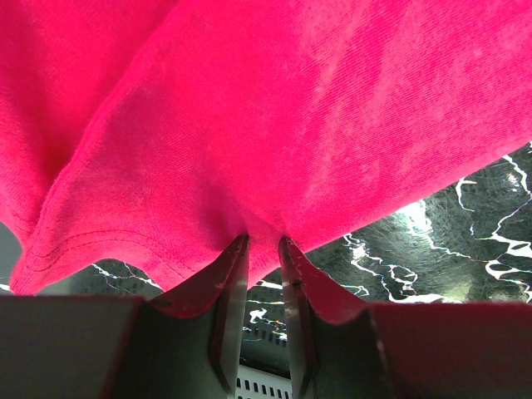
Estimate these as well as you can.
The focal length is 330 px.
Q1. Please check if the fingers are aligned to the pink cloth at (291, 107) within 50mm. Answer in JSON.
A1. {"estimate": false}

